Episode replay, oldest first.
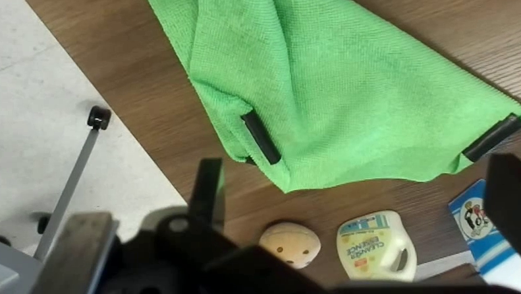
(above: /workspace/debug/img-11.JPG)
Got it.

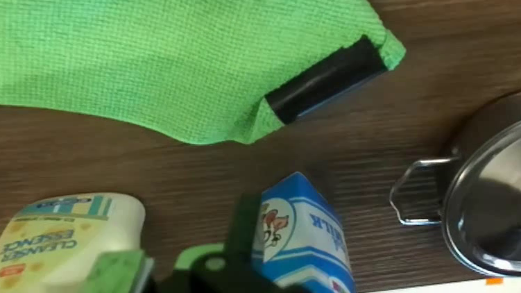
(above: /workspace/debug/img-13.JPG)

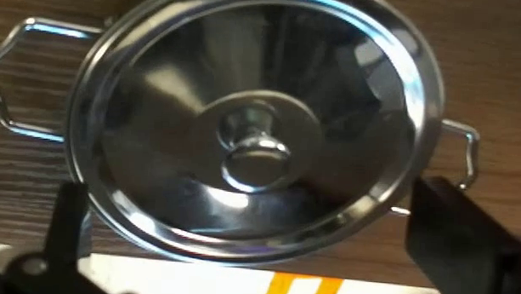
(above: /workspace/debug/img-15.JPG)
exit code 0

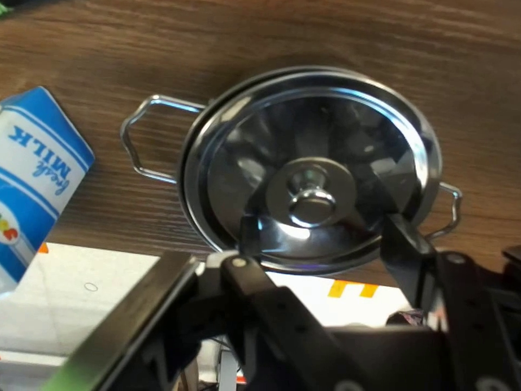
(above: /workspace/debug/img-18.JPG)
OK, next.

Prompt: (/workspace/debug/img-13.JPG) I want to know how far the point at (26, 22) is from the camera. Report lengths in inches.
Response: 8.2

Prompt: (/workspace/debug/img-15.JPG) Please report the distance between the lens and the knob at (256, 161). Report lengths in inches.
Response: 7.1

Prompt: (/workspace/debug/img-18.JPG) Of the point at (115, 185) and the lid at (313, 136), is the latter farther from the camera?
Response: No.

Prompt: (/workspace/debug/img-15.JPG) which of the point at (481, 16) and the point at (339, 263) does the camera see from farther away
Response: point at (339, 263)

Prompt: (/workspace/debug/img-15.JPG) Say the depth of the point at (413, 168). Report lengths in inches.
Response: 7.7

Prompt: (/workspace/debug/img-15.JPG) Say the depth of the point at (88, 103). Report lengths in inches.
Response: 6.5

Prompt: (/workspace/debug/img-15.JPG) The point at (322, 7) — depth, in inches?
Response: 6.3

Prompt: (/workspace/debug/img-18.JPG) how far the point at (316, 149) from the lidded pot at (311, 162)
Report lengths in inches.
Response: 0.2

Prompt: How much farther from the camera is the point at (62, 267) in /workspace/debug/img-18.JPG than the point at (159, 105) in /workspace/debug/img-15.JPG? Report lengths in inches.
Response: 37.6

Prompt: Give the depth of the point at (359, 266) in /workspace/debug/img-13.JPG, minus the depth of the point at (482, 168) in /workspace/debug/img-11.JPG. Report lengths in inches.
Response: -4.8

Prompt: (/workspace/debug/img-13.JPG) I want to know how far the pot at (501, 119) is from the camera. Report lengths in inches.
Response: 8.7

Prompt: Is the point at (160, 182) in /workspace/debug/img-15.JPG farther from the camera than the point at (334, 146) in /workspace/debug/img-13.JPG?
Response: No.

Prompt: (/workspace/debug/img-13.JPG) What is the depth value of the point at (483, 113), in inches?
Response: 9.2

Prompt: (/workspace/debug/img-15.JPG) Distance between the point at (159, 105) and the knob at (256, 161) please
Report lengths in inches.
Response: 1.3

